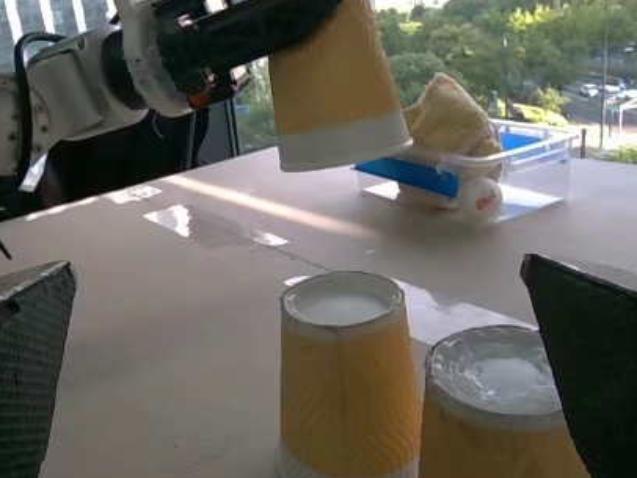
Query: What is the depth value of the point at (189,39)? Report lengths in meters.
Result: Estimated at 0.311 meters.
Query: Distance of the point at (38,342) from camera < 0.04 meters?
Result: No
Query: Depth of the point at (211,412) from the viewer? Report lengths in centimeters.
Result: Depth: 34.1 centimeters.
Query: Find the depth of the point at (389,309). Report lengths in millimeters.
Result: The depth is 263 millimeters.
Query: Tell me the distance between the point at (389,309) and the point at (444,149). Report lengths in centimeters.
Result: Approximately 37.6 centimeters.
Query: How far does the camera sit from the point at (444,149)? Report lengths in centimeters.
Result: It's about 60.9 centimeters away.
